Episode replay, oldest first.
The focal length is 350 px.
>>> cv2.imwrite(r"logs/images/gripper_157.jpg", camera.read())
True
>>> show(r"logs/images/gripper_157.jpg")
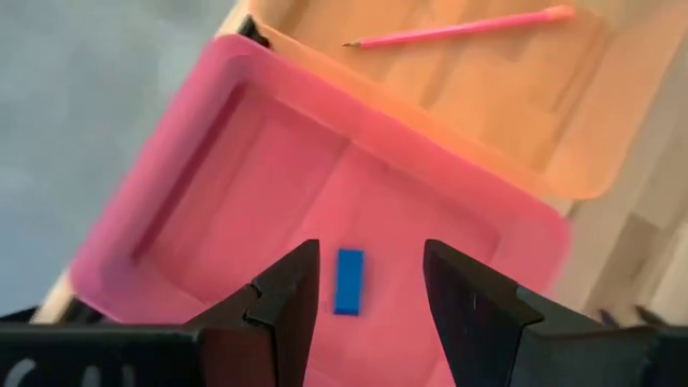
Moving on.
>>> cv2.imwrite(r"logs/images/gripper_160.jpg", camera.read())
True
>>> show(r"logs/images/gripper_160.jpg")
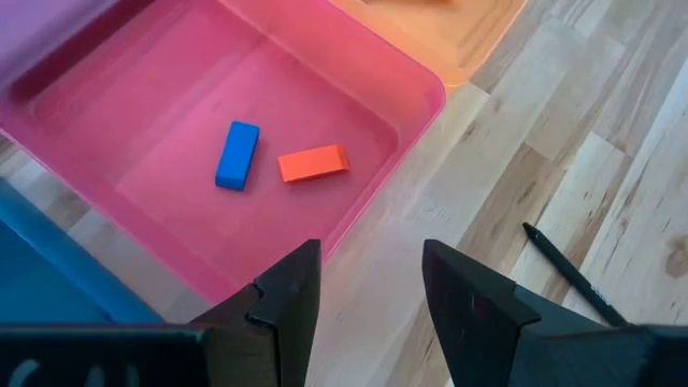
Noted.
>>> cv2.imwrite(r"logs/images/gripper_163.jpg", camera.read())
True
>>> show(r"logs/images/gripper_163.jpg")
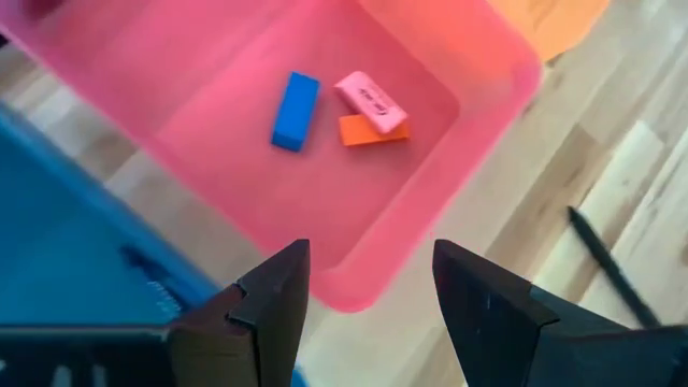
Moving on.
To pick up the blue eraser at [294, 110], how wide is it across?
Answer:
0.9 inches
